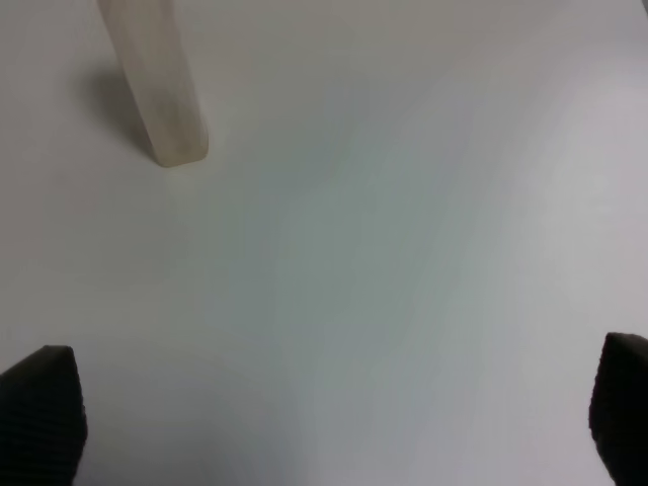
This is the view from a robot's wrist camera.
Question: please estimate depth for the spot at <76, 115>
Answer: About 0.494 m

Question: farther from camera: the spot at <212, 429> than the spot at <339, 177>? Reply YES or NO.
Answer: NO

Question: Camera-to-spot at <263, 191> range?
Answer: About 0.452 m

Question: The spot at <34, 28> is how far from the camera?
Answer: About 0.560 m

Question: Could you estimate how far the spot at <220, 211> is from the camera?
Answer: About 0.439 m

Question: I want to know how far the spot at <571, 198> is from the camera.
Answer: About 0.456 m

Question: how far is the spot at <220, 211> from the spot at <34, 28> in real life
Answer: About 0.280 m

